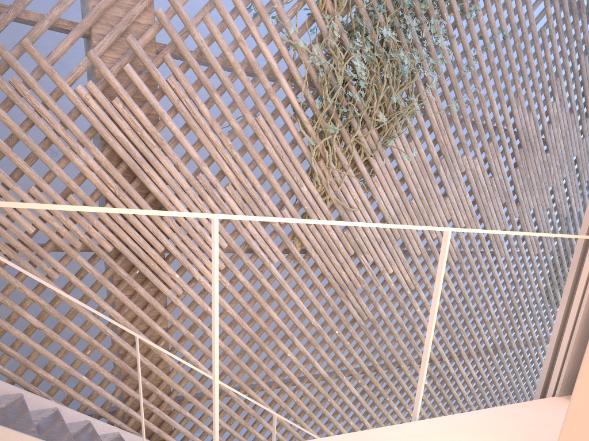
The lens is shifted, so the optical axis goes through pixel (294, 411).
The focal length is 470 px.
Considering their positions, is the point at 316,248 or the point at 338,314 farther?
the point at 338,314

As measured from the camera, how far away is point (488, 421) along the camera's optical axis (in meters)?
1.30

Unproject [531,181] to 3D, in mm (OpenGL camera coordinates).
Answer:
(1689, 1635, -3370)

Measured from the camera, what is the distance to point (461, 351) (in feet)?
11.9

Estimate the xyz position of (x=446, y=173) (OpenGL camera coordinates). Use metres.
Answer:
(0.93, 1.45, -2.90)

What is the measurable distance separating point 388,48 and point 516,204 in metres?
1.54

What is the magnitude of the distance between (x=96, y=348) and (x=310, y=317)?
3.84 feet

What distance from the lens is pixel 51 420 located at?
1.96 m

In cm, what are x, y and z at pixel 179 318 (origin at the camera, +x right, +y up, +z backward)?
(-57, 45, -235)

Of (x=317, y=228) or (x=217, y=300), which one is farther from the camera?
(x=317, y=228)

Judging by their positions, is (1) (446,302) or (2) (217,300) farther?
(1) (446,302)

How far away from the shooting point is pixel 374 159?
2566mm

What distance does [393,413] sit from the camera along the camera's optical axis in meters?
3.53

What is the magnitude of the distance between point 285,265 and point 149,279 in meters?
0.72

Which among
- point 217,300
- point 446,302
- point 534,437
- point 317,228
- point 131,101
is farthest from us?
point 446,302

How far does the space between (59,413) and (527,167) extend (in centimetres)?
339

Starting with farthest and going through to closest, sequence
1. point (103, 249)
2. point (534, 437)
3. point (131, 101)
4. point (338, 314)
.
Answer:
1. point (338, 314)
2. point (103, 249)
3. point (131, 101)
4. point (534, 437)

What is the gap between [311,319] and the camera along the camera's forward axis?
8.92 ft

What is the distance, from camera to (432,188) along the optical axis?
9.41ft

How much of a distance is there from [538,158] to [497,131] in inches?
17.7

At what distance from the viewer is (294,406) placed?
2.98 metres

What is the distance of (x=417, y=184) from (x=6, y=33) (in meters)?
2.53

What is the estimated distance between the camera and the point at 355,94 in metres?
2.28
